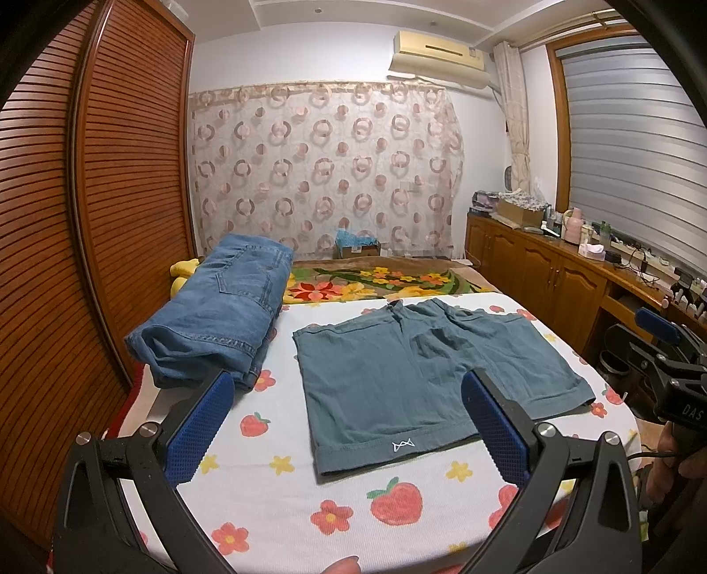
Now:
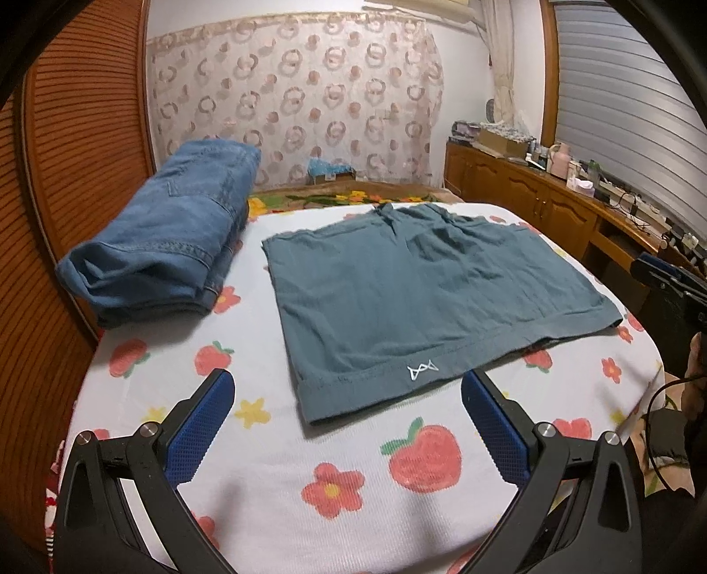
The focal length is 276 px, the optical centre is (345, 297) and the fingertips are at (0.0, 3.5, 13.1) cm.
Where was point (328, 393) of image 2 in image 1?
[335, 456]
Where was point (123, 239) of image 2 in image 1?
[183, 324]
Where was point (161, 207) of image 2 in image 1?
[214, 302]
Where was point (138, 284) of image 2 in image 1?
[197, 364]
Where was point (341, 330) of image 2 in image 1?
[349, 414]
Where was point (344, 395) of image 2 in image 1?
[346, 458]
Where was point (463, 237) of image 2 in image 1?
[457, 335]
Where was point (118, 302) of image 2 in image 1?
[180, 375]
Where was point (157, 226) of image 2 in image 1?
[212, 319]
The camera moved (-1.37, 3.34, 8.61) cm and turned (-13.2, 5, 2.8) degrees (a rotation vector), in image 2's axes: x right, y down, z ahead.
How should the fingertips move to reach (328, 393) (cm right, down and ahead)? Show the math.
Match in image 1: (335, 456)
Lens distortion: too large to triangulate
Depth by eye ≈ 16.6 cm
Right of the camera ≈ -1.1 cm
Down from the camera ≈ 6.0 cm
Offset = (right, down, depth) - fingertips = (-1.1, 6.0, 16.6) - (0.0, 3.5, 13.1) = (-1.1, 2.5, 3.5) cm
Between the fingers? no
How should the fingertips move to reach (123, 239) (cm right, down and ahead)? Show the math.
Match in image 1: (183, 324)
Lens distortion: too large to triangulate
Depth by eye ≈ 19.6 cm
Right of the camera ≈ -21.5 cm
Down from the camera ≈ -5.6 cm
Offset = (right, down, depth) - fingertips = (-21.5, -5.6, 19.6) - (0.0, 3.5, 13.1) = (-21.5, -9.1, 6.5) cm
Between the fingers? no
